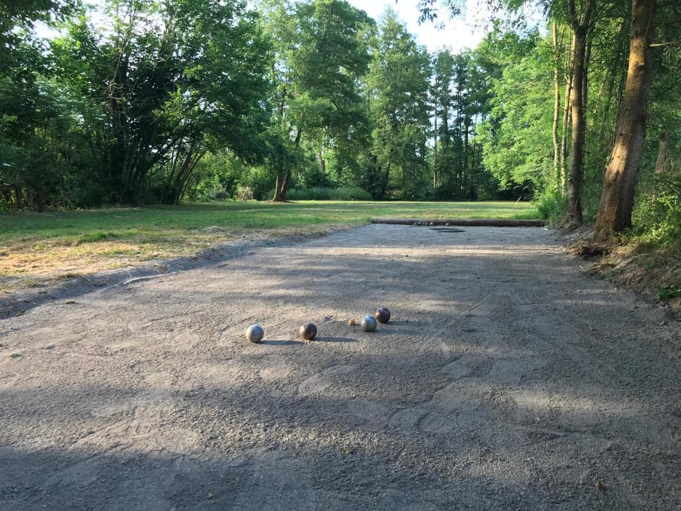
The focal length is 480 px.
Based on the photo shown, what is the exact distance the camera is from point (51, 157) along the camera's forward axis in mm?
16078

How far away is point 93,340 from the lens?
12.0ft

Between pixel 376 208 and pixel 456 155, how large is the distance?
29.5 metres

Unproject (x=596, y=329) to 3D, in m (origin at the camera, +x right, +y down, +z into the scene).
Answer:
(2.15, 0.62, 3.99)

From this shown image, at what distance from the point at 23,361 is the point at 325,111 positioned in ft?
107

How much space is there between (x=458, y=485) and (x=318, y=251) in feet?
22.6

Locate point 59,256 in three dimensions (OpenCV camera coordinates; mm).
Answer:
(-4048, 12, 6867)

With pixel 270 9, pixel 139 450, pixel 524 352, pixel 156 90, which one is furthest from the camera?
pixel 270 9

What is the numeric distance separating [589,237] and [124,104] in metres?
19.4

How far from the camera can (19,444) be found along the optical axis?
2.18 m

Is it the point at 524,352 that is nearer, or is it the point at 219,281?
the point at 524,352

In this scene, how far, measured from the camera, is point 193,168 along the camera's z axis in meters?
28.3

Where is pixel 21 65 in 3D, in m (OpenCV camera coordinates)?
(-10.35, -6.17, 15.43)

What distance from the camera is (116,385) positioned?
2.83 metres

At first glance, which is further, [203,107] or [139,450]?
[203,107]

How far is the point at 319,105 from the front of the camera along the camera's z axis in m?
31.9

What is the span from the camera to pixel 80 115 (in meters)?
17.1

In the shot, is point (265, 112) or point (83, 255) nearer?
point (83, 255)

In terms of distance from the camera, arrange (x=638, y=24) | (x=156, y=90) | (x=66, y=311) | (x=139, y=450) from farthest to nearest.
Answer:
(x=156, y=90), (x=638, y=24), (x=66, y=311), (x=139, y=450)

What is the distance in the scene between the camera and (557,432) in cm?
231

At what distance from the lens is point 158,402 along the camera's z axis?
2604mm

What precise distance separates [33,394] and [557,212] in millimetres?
13636

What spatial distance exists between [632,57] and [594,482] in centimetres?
708
